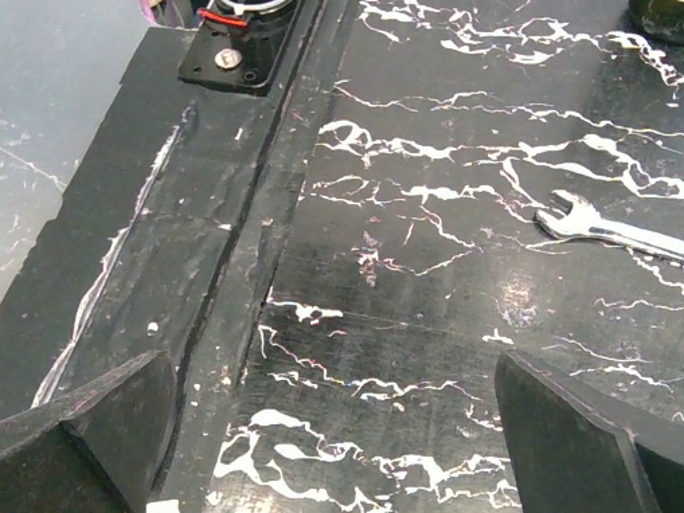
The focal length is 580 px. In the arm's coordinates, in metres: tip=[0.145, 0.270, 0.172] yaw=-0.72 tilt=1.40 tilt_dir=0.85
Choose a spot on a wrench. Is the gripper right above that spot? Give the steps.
Wrench: pixel (583, 222)
Going straight down, the gripper lands at: (342, 487)
Gap right in the image ≈ 0.147 m
Gap up in the image ≈ 0.149 m
Image right, in the arm's axes = (cos(yaw), sin(yaw)) = (cos(-0.72), sin(-0.72)) = (0.752, -0.659)
Image up, in the arm's axes = (-sin(yaw), cos(yaw)) = (0.659, 0.752)
Move = gap right * image right + gap up * image up = 0.147 * (0.752, -0.659) + 0.149 * (0.659, 0.752) = (0.209, 0.015) m
Target = tip + move = (0.145, 0.270) + (0.209, 0.015) = (0.354, 0.285) m
Length of the move = sqrt(0.209^2 + 0.015^2) = 0.210 m
Lined up (within 0.02 m)? 0.210 >= 0.02, so no
